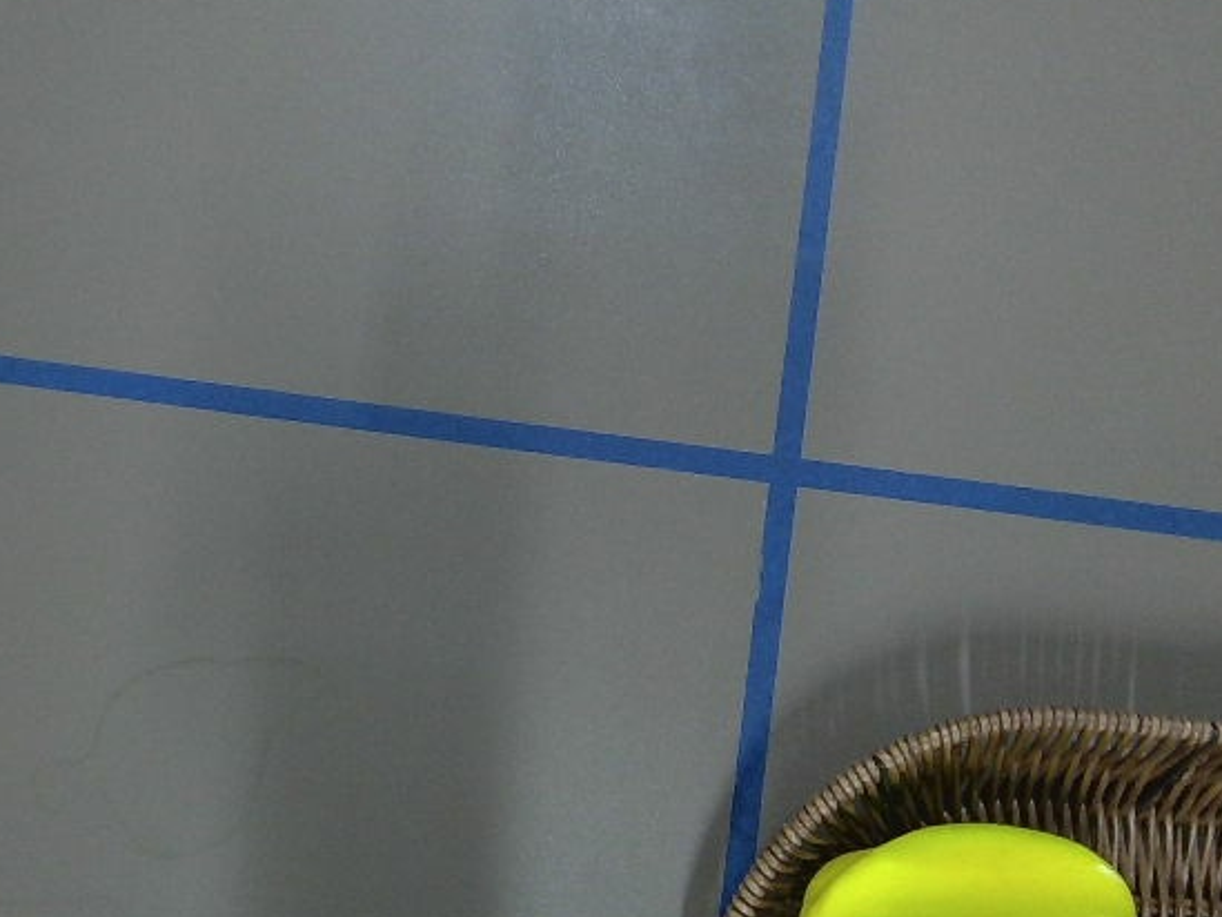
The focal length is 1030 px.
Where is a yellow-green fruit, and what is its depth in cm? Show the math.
Location: (962, 904)
Endpoints: (806, 893), (1129, 893)
Span in the image = 1129 - 806 = 323 px
Physical span ~ 9.7 cm
Distance from the camera = focal length * physical span / span in the image = 1030 * 9.7 / 323 = 30.9 cm
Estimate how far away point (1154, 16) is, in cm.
38.0
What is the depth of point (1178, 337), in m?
0.37
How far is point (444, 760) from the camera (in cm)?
36.3
